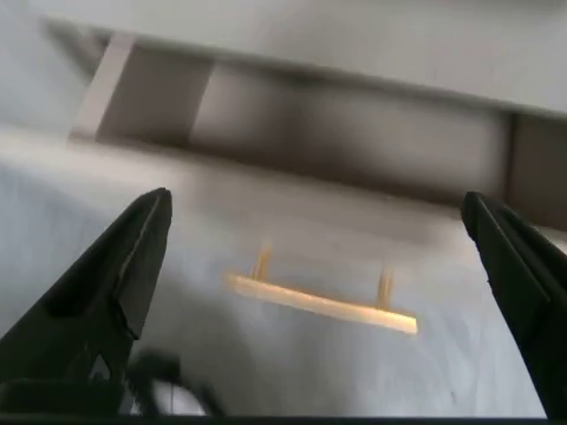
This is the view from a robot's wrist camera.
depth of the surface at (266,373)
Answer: 66.2 cm.
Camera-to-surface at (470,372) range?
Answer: 60.8 cm.
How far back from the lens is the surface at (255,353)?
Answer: 67.0 cm.
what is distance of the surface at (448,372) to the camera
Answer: 61.1 cm.
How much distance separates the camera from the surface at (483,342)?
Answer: 61.6 cm.
